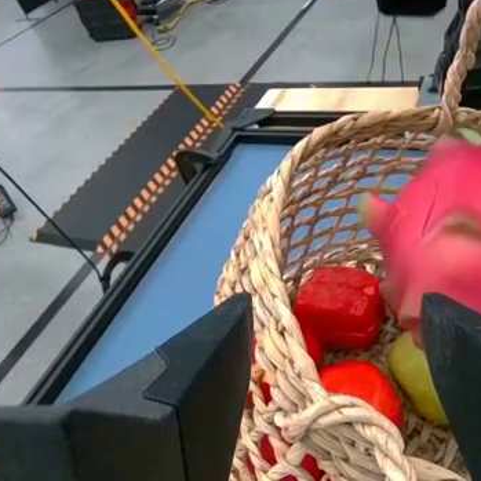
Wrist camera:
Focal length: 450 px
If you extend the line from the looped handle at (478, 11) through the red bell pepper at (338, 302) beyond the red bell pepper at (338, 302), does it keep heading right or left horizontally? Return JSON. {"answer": "left"}
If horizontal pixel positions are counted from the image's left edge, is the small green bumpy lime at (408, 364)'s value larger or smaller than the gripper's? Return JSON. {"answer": "larger"}
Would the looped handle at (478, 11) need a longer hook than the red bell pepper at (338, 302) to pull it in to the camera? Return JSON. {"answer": "no"}
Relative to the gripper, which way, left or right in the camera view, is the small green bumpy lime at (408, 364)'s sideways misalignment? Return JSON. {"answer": "right"}
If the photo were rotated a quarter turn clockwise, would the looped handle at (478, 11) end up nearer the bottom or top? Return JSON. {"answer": "bottom"}
